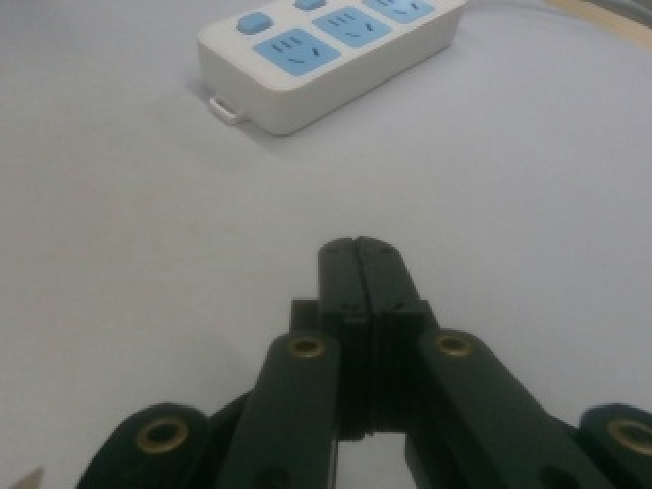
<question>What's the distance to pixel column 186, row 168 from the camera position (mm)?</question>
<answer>About 210 mm.</answer>
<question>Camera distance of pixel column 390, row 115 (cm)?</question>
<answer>About 25.1 cm.</answer>
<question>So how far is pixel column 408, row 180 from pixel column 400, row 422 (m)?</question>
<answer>About 0.158 m.</answer>
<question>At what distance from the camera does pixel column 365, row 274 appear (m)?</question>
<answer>About 0.093 m.</answer>
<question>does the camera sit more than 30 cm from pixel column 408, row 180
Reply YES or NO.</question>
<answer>NO.</answer>
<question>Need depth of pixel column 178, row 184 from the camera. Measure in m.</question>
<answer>About 0.204 m.</answer>
